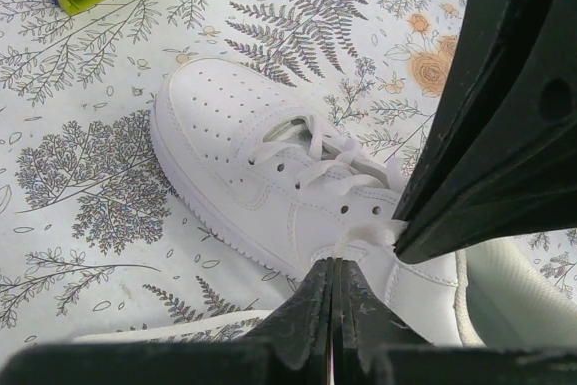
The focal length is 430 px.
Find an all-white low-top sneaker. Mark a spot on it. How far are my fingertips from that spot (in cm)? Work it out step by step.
Where the fingertips would meet: pixel (338, 269), depth ≈ 14.9 cm
All-white low-top sneaker: pixel (279, 181), depth ≈ 20.6 cm
Ahead = object depth − fingertip depth = 20.6 − 14.9 = 5.7 cm
Right of the fingertips ≈ -2.9 cm
Down from the fingertips ≈ -3.5 cm
Straight-line distance = √(ahead² + right² + down²) = √(5.7² + (-2.9)² + (-3.5)²) = 7.3 cm
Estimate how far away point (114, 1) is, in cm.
29.8
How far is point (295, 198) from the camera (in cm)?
20.4
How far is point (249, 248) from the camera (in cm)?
24.0
